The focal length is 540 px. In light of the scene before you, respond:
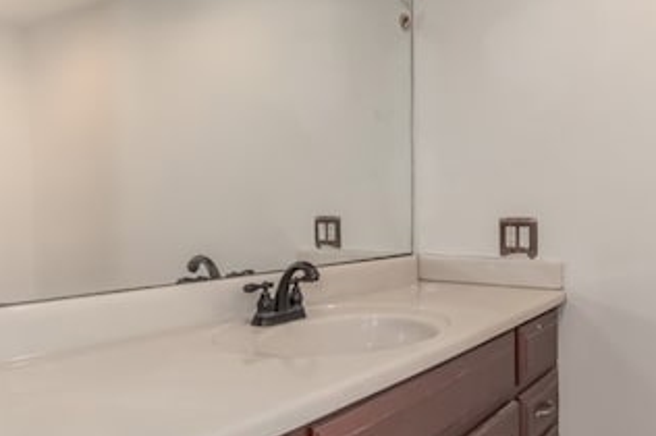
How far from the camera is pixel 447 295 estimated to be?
1615 millimetres

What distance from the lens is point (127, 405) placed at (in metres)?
0.77

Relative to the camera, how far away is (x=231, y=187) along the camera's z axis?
57.3 inches

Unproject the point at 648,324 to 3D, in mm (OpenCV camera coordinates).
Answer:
(943, 314, 1439)

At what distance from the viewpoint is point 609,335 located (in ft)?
4.96

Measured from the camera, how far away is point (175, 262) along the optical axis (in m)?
1.32

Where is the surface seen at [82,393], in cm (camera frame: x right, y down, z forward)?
(-32, 24, 83)

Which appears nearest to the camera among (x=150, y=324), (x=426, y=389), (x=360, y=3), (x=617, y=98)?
(x=426, y=389)

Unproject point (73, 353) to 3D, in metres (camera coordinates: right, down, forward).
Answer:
(-0.44, 0.24, 1.08)

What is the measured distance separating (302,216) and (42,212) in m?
0.70

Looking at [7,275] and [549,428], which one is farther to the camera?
[549,428]

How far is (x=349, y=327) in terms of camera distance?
1.45 meters

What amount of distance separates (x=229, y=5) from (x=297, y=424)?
3.69ft

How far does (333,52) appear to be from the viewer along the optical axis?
179 centimetres

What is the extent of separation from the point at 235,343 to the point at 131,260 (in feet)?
0.97

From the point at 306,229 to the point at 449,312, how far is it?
0.53 meters

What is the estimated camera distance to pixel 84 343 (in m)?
1.12

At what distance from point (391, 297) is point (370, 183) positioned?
0.43 metres

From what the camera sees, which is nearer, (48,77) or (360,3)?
(48,77)

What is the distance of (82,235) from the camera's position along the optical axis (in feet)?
3.82

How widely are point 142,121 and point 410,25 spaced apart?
1107 millimetres

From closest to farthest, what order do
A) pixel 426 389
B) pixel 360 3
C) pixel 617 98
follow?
pixel 426 389 → pixel 617 98 → pixel 360 3

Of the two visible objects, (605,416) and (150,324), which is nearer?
(150,324)
